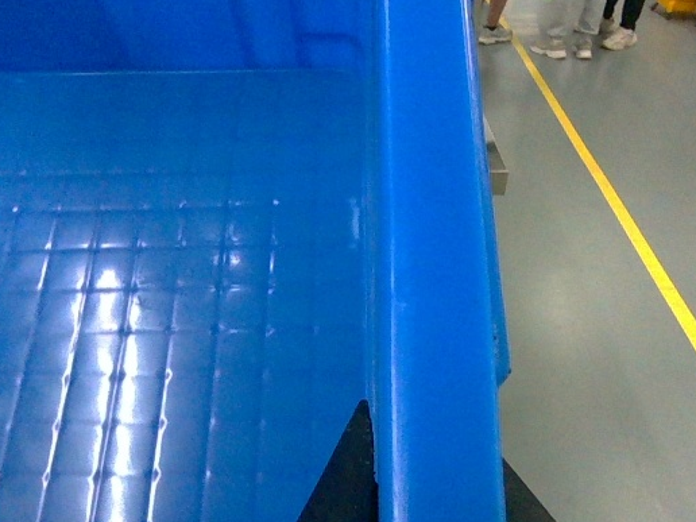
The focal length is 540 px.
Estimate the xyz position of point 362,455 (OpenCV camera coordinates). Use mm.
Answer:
(2, 27, 74)

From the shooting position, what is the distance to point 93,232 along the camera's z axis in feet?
0.872

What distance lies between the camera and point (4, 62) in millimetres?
318

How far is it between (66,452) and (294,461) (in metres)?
0.093

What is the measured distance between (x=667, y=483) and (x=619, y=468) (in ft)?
0.347

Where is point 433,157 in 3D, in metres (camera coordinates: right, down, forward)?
(0.014, -0.016, 0.085)

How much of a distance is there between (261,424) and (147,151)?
6.00 inches

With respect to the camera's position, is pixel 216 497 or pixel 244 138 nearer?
pixel 216 497

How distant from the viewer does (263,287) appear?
9.81 inches

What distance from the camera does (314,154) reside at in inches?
10.96

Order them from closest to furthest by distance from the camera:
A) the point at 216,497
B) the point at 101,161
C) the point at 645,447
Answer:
the point at 216,497, the point at 101,161, the point at 645,447

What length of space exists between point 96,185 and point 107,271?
49 millimetres

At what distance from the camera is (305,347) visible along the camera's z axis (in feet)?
0.787

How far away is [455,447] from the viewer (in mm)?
69

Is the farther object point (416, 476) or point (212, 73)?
point (212, 73)

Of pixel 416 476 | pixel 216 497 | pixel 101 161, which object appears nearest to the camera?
pixel 416 476

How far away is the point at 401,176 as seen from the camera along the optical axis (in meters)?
0.084

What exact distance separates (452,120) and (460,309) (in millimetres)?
33

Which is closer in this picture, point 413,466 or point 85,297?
point 413,466

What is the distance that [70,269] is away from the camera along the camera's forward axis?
258 millimetres

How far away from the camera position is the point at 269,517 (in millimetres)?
216

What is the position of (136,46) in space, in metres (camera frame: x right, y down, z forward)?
(-0.109, -0.111, 0.287)
